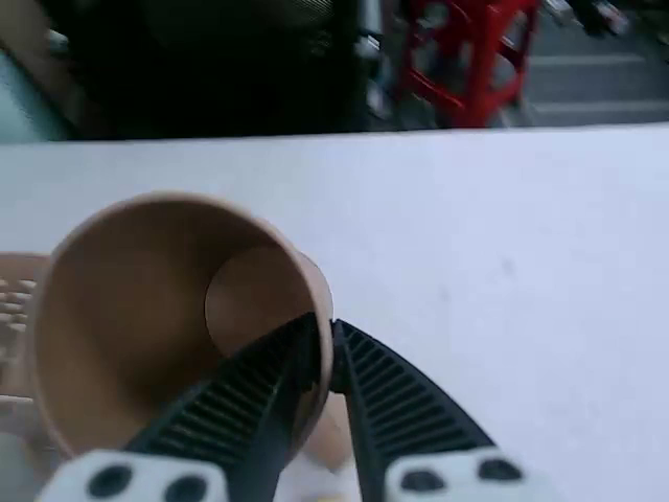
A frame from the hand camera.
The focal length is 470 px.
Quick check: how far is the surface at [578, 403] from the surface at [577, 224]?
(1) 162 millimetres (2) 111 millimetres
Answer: (1) 162 millimetres
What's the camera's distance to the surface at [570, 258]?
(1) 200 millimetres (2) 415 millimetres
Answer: (2) 415 millimetres
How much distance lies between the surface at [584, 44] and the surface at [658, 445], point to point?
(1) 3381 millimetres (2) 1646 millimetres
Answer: (2) 1646 millimetres
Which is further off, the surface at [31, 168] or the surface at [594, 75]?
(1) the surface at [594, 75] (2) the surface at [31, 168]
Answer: (1) the surface at [594, 75]
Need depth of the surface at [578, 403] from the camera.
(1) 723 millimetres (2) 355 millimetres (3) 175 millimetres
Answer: (2) 355 millimetres
